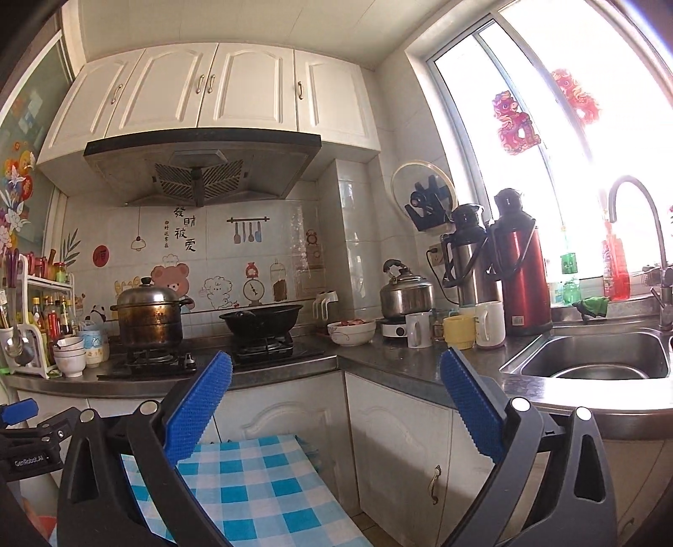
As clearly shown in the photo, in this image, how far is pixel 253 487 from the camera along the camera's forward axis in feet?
1.28

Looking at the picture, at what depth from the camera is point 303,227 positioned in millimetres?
1324

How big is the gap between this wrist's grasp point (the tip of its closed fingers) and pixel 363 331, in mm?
721

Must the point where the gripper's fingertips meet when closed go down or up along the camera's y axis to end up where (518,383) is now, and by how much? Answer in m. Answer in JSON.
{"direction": "down", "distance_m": 0.129}

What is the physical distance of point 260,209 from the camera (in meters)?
1.23

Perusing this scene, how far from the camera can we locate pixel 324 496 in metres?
0.37

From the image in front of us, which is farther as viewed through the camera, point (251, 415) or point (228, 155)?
point (228, 155)

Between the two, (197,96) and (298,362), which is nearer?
(298,362)

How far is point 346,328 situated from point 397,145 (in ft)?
3.15

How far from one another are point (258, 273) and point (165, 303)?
52.8cm

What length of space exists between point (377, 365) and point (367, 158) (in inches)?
38.96

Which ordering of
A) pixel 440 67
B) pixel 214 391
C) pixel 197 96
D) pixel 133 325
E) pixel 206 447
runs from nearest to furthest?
pixel 214 391, pixel 206 447, pixel 133 325, pixel 197 96, pixel 440 67

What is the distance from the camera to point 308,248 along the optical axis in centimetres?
132.7

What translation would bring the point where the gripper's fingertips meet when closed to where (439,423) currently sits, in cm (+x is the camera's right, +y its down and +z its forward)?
(19.3, 24.1, 28.7)

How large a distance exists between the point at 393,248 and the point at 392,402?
734mm

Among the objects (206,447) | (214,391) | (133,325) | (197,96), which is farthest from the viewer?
(197,96)

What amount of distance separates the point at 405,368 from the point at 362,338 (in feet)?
1.03

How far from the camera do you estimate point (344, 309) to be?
1.17m

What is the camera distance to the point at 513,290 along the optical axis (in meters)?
0.59

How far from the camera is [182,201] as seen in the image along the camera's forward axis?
1041 millimetres

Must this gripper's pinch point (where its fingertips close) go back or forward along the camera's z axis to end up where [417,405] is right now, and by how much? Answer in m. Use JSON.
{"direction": "forward", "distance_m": 0.343}

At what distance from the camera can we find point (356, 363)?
2.123 feet

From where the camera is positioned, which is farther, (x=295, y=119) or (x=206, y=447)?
(x=295, y=119)

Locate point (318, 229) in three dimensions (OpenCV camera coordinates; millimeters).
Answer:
(-105, -262, 1360)

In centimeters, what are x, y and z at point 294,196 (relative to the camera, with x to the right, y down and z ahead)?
(-23.5, -44.0, 132.0)

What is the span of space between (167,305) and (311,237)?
31.76 inches

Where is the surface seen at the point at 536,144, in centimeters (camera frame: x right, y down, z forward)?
(75.3, -51.1, 66.8)
